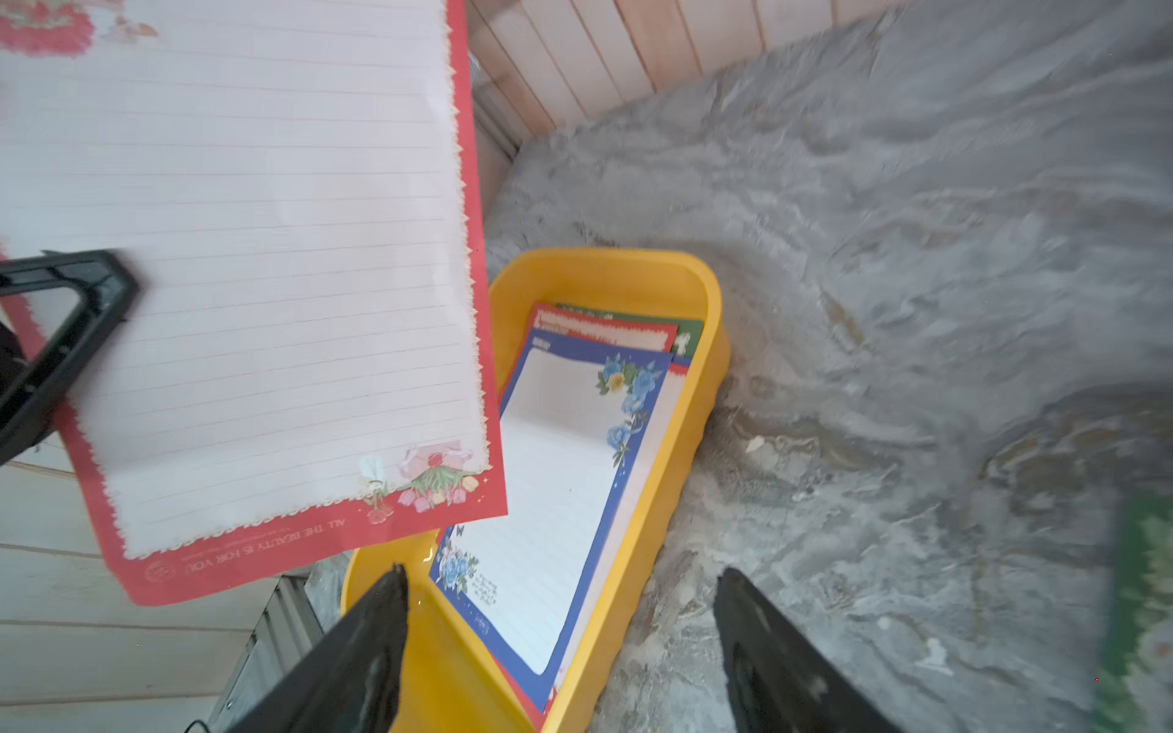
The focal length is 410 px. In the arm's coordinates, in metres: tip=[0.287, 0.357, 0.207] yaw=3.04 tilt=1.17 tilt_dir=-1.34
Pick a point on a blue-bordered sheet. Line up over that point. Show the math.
Blue-bordered sheet: pixel (558, 475)
Where the gripper would land: (786, 632)
Offset right in the image ~ -0.155 m
Offset up in the image ~ 0.112 m
Image right, in the arm's axes = (cos(yaw), sin(yaw)) = (cos(3.04), sin(3.04)) = (-0.995, 0.101)
Image up, in the arm's axes = (-sin(yaw), cos(yaw)) = (-0.101, -0.995)
Move = offset right * image right + offset up * image up = -0.155 * (-0.995, 0.101) + 0.112 * (-0.101, -0.995) = (0.143, -0.127) m
Target = tip + move = (0.287, 0.357) + (0.143, -0.127) = (0.430, 0.230) m
Distance to move = sqrt(0.143**2 + (-0.127)**2) = 0.191 m
Lined up already (within 0.02 m)? 0.191 >= 0.02, so no
